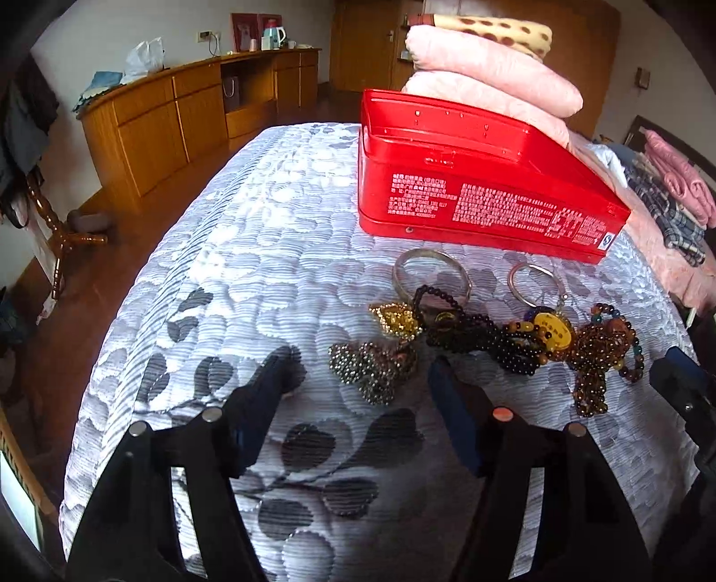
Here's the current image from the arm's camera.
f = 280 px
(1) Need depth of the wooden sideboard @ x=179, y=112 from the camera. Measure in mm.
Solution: 1003 mm
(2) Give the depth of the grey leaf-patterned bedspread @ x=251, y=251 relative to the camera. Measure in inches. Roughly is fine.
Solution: 7 in
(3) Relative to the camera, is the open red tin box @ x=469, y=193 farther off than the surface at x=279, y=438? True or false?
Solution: true
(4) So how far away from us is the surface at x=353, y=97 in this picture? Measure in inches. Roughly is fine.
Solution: 109 in
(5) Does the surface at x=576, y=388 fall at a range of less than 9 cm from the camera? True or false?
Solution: false
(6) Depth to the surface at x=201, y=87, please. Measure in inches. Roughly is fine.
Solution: 41 in
